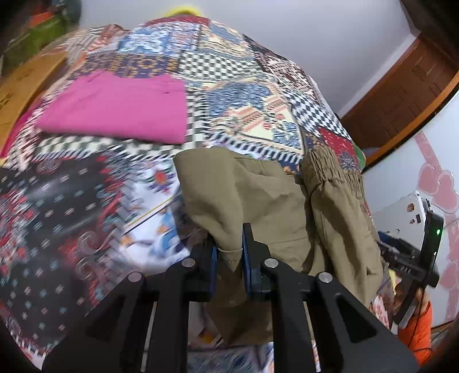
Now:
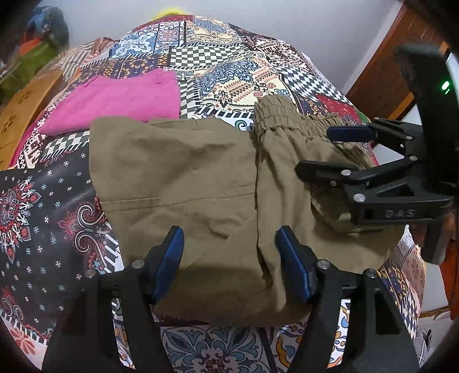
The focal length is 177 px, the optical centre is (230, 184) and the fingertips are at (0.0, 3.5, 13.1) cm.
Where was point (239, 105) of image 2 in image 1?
[249, 136]
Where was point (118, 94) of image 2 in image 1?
[122, 98]
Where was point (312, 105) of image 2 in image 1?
[315, 142]
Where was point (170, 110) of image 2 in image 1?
[177, 128]
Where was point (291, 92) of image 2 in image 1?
[298, 126]
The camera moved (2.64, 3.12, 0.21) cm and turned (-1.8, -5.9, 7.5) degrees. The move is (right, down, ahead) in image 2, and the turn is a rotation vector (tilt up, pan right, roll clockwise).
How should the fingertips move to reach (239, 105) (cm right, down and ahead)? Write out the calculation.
In image 1: (249, 136)
Lens distortion: small
With the camera's turn undone = (249, 136) rotated by (1.8, 5.9, -7.5) degrees = (261, 126)
Disparity in x = 261 − 239 = 22 px
Pixels from centre = 261 − 230 = 31 px
Depth = (focal length × move right − pixels from centre × move ahead) ÷ disparity = (177 × 2.64 − 31 × 0.21) ÷ 22 = (467.28 − 6.51) ÷ 22 = 460.77 ÷ 22 = 20.9 cm
Right of the camera ≈ 1.2 cm
Down from the camera ≈ -10.1 cm
From the fingertips = (right, down, depth) − fingertips = (1.2, -10.1, 20.9) − (0.0, 3.5, 13.1) = (1.2, -13.6, 7.8) cm
Between the fingers? no
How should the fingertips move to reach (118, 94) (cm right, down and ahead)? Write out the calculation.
In image 1: (122, 98)
Lens distortion: too large to triangulate
Estimated depth ≈ 21.4 cm
Right of the camera ≈ -17.9 cm
Down from the camera ≈ -14.4 cm
From the fingertips = (right, down, depth) − fingertips = (-17.9, -14.4, 21.4) − (0.0, 3.5, 13.1) = (-17.9, -17.9, 8.3) cm
Between the fingers? no
